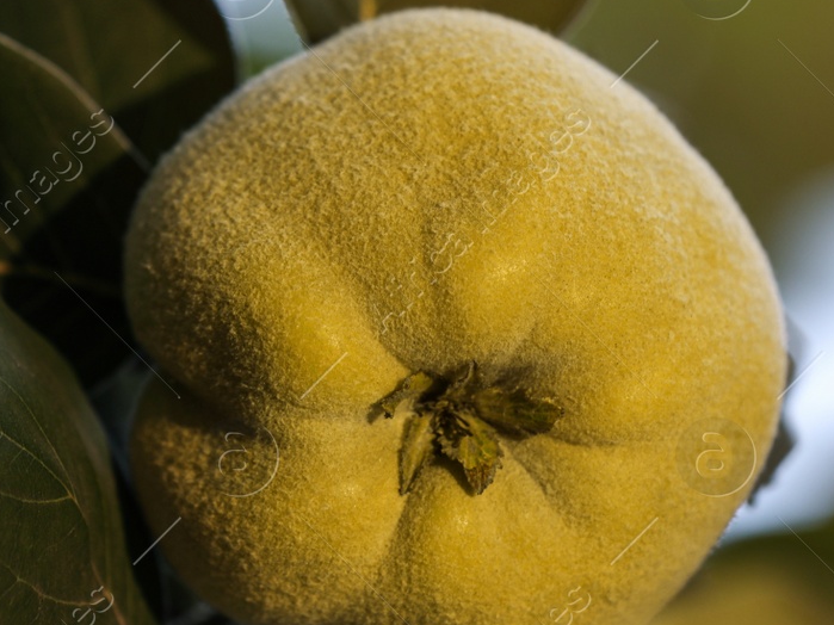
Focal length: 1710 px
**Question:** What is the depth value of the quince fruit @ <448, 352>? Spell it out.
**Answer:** nineteen centimetres

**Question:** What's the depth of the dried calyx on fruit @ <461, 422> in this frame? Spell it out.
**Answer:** nineteen centimetres

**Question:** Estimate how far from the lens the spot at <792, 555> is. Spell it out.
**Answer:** twenty-nine centimetres

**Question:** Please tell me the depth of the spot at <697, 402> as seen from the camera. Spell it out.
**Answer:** nineteen centimetres

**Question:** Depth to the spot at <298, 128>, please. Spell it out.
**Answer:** nineteen centimetres

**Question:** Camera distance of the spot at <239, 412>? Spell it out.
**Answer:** nineteen centimetres

